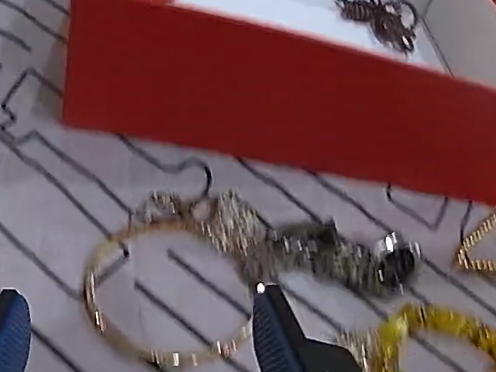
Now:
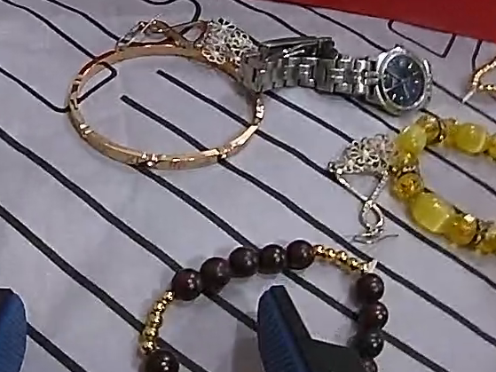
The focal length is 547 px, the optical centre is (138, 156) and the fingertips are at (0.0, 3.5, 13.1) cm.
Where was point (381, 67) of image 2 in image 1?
[376, 259]
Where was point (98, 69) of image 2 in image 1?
[112, 249]
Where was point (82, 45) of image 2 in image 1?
[97, 219]
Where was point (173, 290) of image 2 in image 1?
out of view
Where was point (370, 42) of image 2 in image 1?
[368, 215]
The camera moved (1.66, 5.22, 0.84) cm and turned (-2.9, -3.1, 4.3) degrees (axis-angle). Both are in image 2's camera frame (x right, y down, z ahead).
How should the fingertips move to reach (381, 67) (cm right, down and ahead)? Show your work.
Same point in image 1: (376, 259)
Lens distortion: too large to triangulate
Depth by eye ≈ 17.6 cm
Right of the camera ≈ 8.5 cm
Down from the camera ≈ -3.1 cm
Offset = (right, down, depth) - fingertips = (8.5, -3.1, 17.6) - (0.0, 3.5, 13.1) = (8.5, -6.6, 4.5) cm
Between the fingers? no
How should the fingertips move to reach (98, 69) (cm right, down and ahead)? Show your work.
Same point in image 1: (112, 249)
Lens distortion: small
Corrected for the turn = (112, 249) rotated by (2.9, 3.1, -4.3) degrees = (148, 221)
Shift in y = 221 - 69 = 152 px
Pixels from centre = 221 - 156 = 65 px
Depth = (focal length * move down - pixels from centre * move ahead) / shift = (547 * 5.22 - 65 * 0.84) / 152 = (2855.34 - 54.6) / 152 = 2800.74 / 152 = 18.4 cm
Right of the camera = (x - centre x) * depth / focal length = (98 - 138) * 18.4 / 547 = -1.3 cm
Down from the camera = (y - centre y) * depth / focal length = (69 - 156) * 18.4 / 547 = -2.9 cm
Offset = (right, down, depth) - fingertips = (-1.3, -2.9, 18.4) - (0.0, 3.5, 13.1) = (-1.3, -6.4, 5.3) cm
Between the fingers? no
